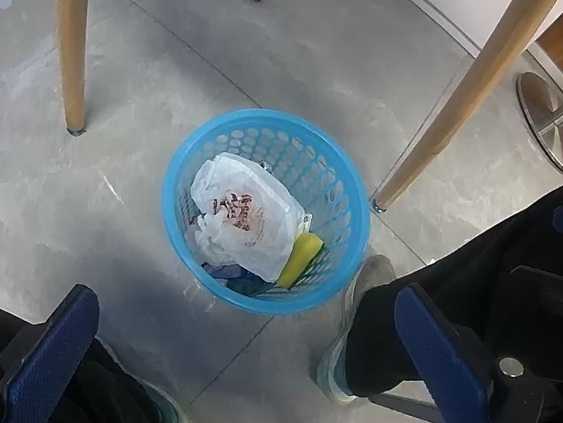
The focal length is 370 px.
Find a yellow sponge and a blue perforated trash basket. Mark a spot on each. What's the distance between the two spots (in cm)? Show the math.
Yellow sponge: pixel (308, 245), depth ≈ 54.3 cm
Blue perforated trash basket: pixel (302, 156), depth ≈ 54.4 cm
Gap in the image plane ≈ 13.4 cm
Depth gap = 54.4 - 54.3 = 0.1 cm
Straight-line distance = sqrt(gap in the image plane^2 + depth gap^2) = sqrt(13.4^2 + 0.1^2) = 13.4 cm
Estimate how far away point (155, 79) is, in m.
0.784
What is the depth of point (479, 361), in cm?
6.9
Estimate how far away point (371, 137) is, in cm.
84.3
